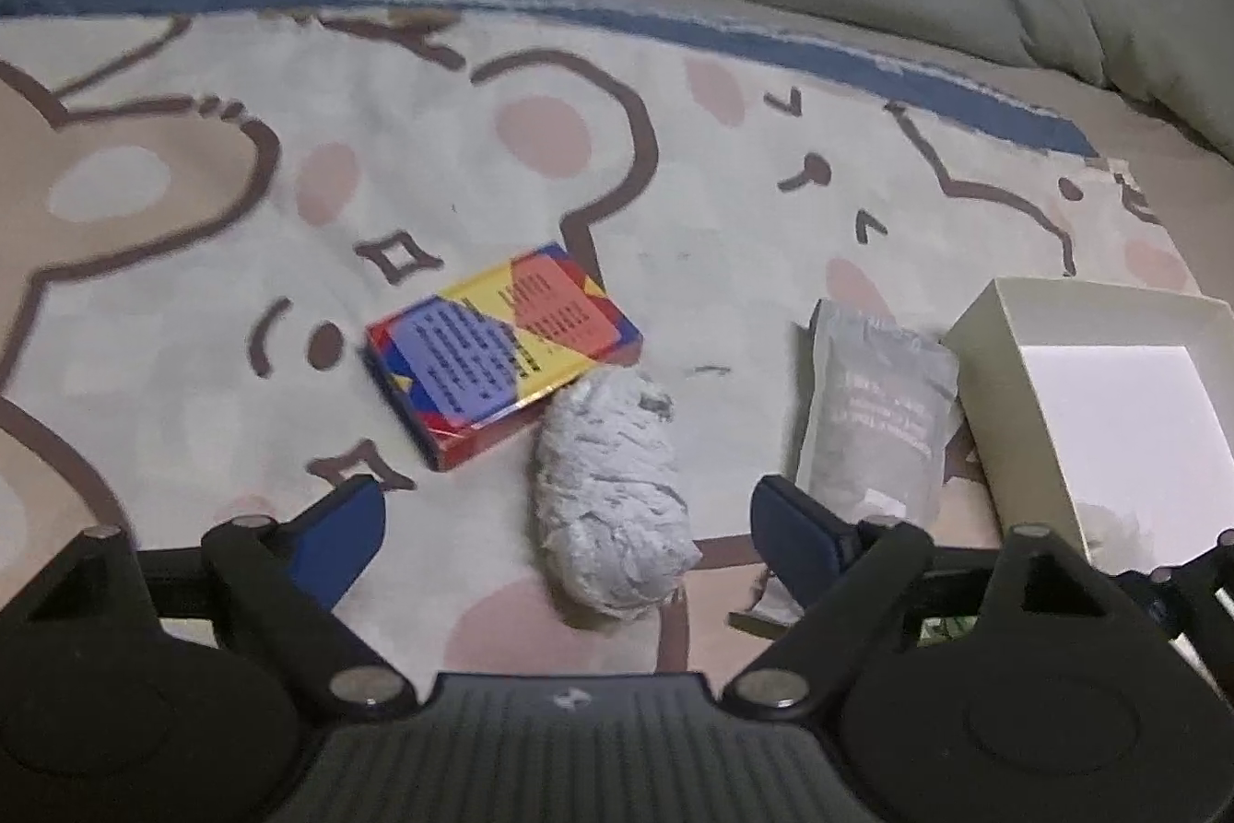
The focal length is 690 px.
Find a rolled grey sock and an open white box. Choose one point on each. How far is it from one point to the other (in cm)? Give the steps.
Rolled grey sock: pixel (613, 511), depth ≈ 19.7 cm
Open white box: pixel (996, 408), depth ≈ 26.5 cm
Difference in the image plane ≈ 18.0 cm
Depth difference = 26.5 - 19.7 = 6.8 cm
Distance = √(difference in the image plane² + depth difference²) = √(18.0² + 6.8²) = 19.2 cm
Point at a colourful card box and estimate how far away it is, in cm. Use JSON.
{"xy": [500, 358], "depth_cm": 24.9}
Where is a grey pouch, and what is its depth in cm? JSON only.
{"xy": [875, 418], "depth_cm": 24.8}
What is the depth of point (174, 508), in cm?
20.2
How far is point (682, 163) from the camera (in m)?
0.330
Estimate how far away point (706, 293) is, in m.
0.297
